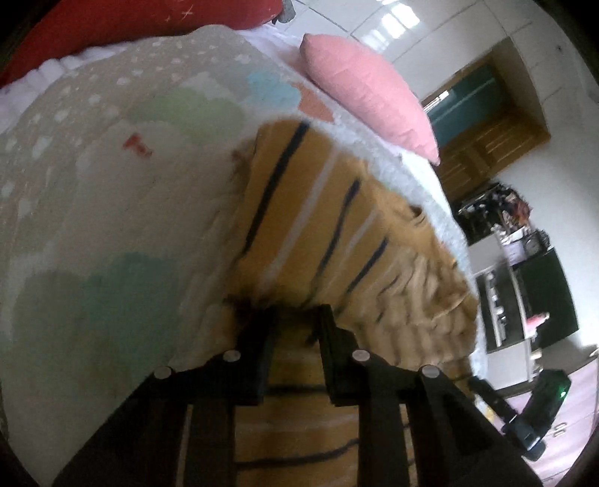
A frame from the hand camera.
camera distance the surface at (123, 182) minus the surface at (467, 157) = -1.941 m
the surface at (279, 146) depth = 0.105 m
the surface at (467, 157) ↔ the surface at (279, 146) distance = 3.022 m
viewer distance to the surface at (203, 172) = 0.139 m
